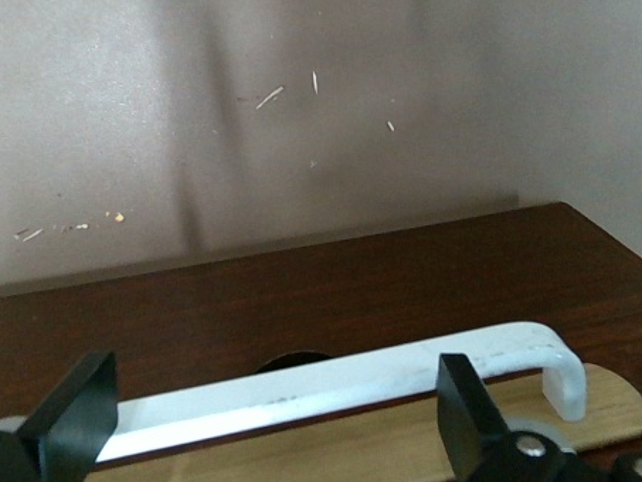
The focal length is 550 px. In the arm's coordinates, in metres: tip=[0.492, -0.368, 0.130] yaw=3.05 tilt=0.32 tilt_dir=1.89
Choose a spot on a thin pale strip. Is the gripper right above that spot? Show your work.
Thin pale strip: at (421, 444)
Going straight down, the gripper lands at: (277, 368)
Error right in the image ~ 0.043 m
Error up in the image ~ -0.026 m
Image right, in the arm's axes = (cos(yaw), sin(yaw)) = (cos(3.05), sin(3.05)) = (-0.996, 0.091)
Image up, in the arm's axes = (-sin(yaw), cos(yaw)) = (-0.091, -0.996)
Move = error right * image right + error up * image up = 0.043 * (-0.996, 0.091) + (-0.026) * (-0.091, -0.996) = (-0.040, 0.030) m
Target = tip + move = (0.492, -0.368) + (-0.040, 0.030) = (0.452, -0.338) m
Length of the move = sqrt((-0.040)**2 + 0.030**2) = 0.050 m
Lined up (within 0.02 m)? 0.050 >= 0.02, so no
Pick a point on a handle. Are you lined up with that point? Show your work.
Handle: at (336, 382)
Going straight down, the gripper lands at: (277, 368)
Error right in the image ~ 0.016 m
Error up in the image ~ 0.001 m
Image right, in the arm's axes = (cos(yaw), sin(yaw)) = (cos(3.05), sin(3.05)) = (-0.996, 0.091)
Image up, in the arm's axes = (-sin(yaw), cos(yaw)) = (-0.091, -0.996)
Move = error right * image right + error up * image up = 0.016 * (-0.996, 0.091) + 0.001 * (-0.091, -0.996) = (-0.016, 0.000) m
Target = tip + move = (0.492, -0.368) + (-0.016, 0.000) = (0.476, -0.368) m
Length of the move = sqrt((-0.016)**2 + 0.000**2) = 0.016 m
Lined up (within 0.02 m)? 0.016 < 0.02, so yes
